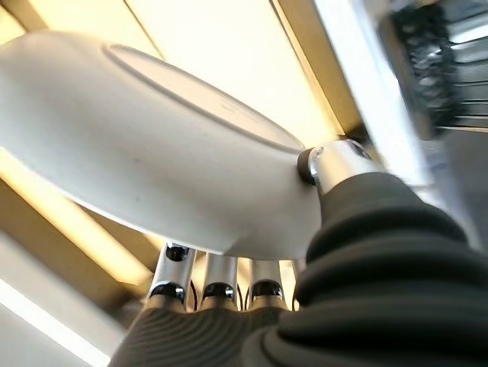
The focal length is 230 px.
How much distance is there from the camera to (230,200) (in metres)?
0.085

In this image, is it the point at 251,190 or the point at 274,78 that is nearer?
the point at 251,190

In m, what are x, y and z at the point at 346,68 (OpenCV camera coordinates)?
(0.194, -0.211, 0.420)

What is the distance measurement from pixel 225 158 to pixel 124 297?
623 mm

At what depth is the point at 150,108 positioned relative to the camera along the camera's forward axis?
3.21 inches

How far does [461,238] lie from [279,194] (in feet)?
0.174

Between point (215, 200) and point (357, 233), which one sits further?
point (215, 200)

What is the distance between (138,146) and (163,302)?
0.190 feet

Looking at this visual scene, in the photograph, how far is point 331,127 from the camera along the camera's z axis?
0.506 metres

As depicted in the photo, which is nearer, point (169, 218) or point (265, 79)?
point (169, 218)

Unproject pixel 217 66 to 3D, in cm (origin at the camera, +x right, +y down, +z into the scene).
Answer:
(-3.9, -22.1, 43.3)

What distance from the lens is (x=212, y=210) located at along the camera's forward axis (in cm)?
8.3

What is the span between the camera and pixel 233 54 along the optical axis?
16.93 inches

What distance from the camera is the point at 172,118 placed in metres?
0.084

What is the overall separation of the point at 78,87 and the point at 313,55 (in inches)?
18.63

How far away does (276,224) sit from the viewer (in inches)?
3.60

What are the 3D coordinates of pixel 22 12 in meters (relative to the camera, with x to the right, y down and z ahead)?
(-0.331, -0.267, 0.353)

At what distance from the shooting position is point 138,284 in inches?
23.01

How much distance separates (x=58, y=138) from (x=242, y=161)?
59mm

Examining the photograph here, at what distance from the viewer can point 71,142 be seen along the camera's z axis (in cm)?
7.2

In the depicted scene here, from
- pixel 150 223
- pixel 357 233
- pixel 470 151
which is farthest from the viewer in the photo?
pixel 470 151

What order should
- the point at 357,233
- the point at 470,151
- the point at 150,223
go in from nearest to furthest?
the point at 357,233, the point at 150,223, the point at 470,151
